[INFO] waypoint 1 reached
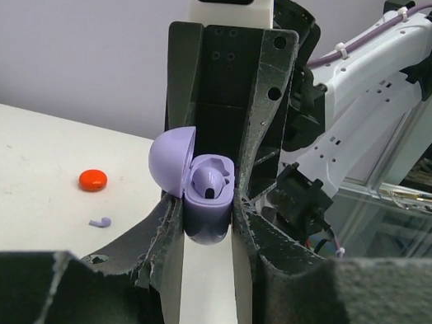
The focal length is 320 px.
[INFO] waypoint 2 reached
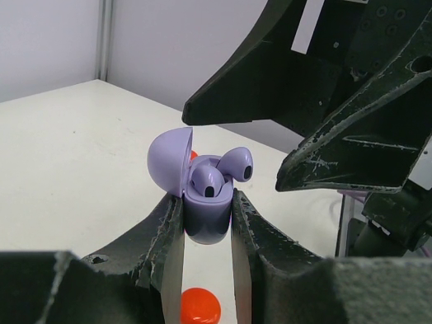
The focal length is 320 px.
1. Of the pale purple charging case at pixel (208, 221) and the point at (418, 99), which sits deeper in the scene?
The point at (418, 99)
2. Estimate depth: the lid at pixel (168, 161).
5.1 inches
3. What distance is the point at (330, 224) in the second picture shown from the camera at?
22.1 inches
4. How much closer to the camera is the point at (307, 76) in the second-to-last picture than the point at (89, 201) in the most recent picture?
4.9 inches
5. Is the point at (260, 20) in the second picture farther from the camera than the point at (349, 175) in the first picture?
No
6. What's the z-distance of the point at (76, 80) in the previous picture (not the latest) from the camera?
30.0 inches
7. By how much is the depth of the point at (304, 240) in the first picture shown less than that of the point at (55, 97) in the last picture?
9.5 inches
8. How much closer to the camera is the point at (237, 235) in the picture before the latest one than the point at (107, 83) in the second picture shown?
30.8 inches
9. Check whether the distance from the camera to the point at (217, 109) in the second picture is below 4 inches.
No
